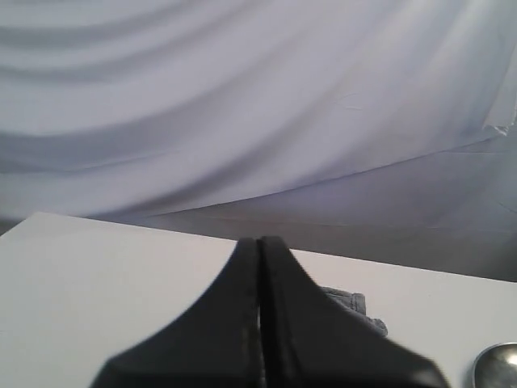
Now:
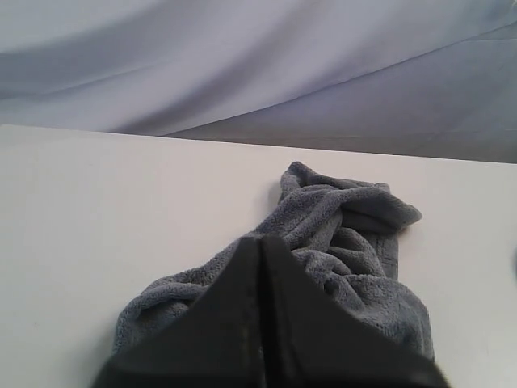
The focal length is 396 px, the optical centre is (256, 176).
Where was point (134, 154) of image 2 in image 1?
[148, 249]
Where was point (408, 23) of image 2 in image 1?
[392, 135]
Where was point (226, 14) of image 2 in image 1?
[236, 117]
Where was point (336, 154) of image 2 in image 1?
[322, 258]
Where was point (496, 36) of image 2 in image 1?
[470, 150]
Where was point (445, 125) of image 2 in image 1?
[427, 221]
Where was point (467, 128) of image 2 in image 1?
[447, 225]
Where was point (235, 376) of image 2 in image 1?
on the gripper
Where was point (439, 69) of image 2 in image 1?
[420, 173]
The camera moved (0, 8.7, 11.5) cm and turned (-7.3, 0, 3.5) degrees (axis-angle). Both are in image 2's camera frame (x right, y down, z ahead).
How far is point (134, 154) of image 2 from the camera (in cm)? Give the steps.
In image 1: (148, 249)
Lens distortion: small
Without the rotation = (148, 249) rotated by (7.3, 0, -3.5) degrees = (153, 204)
Disparity in y = 204 - 154 = 50 px
Pixels from centre = 204 - 176 = 28 px
Depth = (focal length * move down - pixels from centre * move ahead) / disparity = (396 * 8.7 - 28 * 11.5) / 50 = (3445.2 - 322) / 50 = 3123.2 / 50 = 62.5 cm
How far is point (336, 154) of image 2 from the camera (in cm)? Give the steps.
In image 1: (322, 258)
Lens distortion: small
Without the rotation = (322, 258) rotated by (7.3, 0, -3.5) degrees = (324, 202)
Disparity in y = 202 - 154 = 48 px
Pixels from centre = 202 - 176 = 26 px
Depth = (focal length * move down - pixels from centre * move ahead) / disparity = (396 * 8.7 - 26 * 11.5) / 48 = (3445.2 - 299) / 48 = 3146.2 / 48 = 65.5 cm
